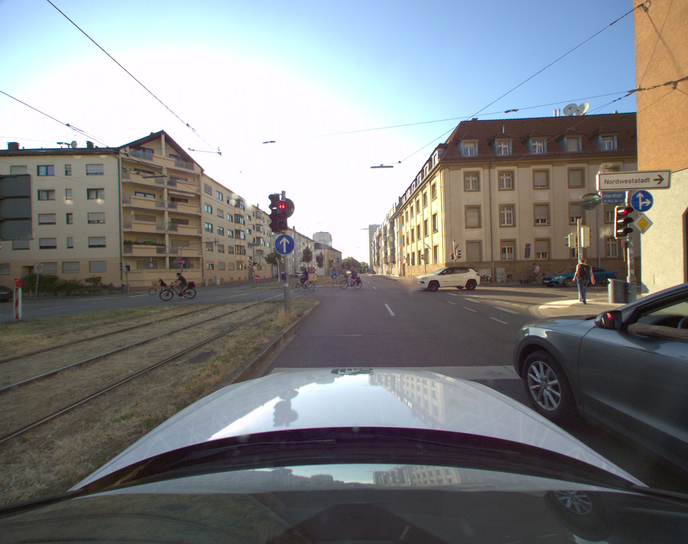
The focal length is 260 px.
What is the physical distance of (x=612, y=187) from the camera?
711 cm

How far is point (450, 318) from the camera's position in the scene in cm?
787

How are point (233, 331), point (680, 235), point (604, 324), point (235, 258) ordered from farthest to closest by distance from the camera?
point (235, 258) > point (680, 235) > point (233, 331) > point (604, 324)

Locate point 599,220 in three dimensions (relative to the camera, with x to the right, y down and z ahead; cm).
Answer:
(2361, -461, 2425)

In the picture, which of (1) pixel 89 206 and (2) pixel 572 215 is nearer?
(2) pixel 572 215

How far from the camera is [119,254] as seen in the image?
29665 millimetres

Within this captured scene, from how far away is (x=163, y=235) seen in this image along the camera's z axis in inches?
1248

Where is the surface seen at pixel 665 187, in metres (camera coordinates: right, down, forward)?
(9.56, -2.47, 7.76)

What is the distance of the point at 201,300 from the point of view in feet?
48.0

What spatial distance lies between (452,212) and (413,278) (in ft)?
44.1

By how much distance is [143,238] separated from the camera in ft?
103

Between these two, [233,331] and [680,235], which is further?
[680,235]

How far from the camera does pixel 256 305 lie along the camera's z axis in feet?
38.3

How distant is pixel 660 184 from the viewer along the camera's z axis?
6.98 m

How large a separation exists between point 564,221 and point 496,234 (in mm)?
6560

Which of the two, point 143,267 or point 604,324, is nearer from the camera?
point 604,324

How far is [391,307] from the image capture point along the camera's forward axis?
34.7ft

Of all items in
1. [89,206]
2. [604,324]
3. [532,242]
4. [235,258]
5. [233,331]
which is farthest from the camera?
[235,258]

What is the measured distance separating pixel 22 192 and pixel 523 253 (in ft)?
103

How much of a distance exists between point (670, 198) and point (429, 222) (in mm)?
22218

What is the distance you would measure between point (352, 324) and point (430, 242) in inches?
974

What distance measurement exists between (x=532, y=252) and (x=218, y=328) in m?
28.0

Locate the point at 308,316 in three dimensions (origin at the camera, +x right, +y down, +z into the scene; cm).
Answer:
(-136, 150, 856)
